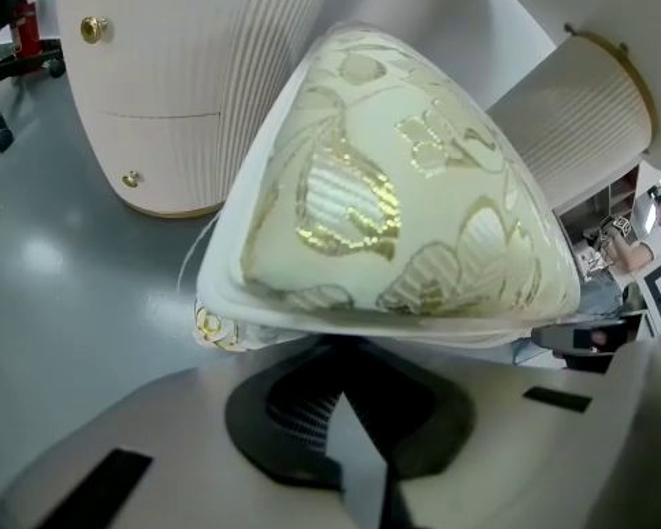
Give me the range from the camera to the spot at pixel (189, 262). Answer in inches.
14.0

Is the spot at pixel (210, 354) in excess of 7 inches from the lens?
Yes

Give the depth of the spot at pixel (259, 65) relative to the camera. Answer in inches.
6.6

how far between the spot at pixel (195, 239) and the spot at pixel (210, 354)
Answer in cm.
21.9

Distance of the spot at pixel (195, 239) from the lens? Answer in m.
0.370

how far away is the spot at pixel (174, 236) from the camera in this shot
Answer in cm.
35.1

